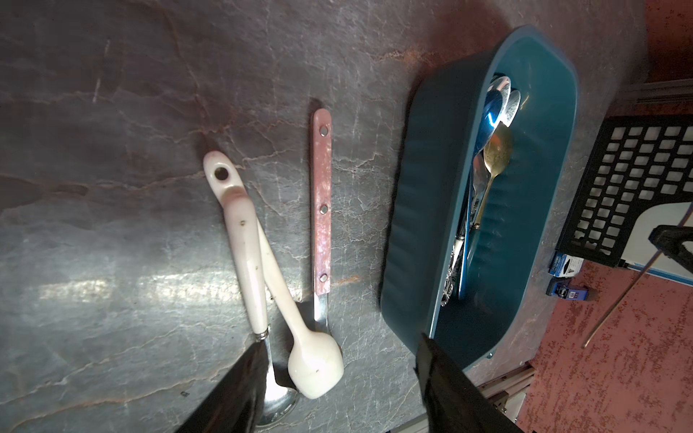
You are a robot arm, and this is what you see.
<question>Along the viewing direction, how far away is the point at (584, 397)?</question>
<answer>about 60.4 cm</answer>
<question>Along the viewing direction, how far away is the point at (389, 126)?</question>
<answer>about 18.6 cm</answer>
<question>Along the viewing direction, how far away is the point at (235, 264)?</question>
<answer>about 13.5 cm</answer>
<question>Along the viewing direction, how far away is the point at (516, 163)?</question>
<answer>about 25.4 cm</answer>
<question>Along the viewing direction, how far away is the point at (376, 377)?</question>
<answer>about 25.8 cm</answer>
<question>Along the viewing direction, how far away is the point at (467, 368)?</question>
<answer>about 21.5 cm</answer>
